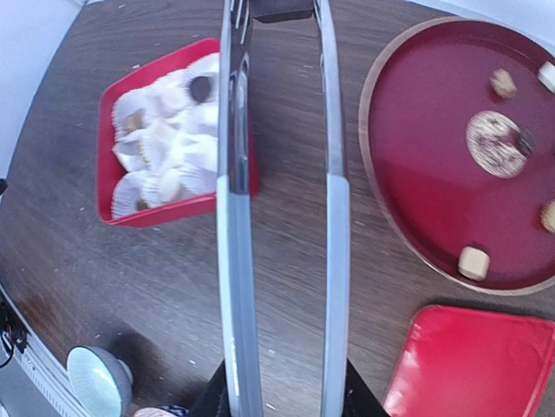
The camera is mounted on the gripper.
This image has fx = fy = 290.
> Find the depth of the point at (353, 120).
294 millimeters.
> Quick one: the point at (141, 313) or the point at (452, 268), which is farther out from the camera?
The point at (141, 313).
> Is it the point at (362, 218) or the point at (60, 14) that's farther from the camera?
The point at (60, 14).
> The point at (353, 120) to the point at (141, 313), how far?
341 millimeters.
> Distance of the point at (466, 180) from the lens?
253 millimeters.
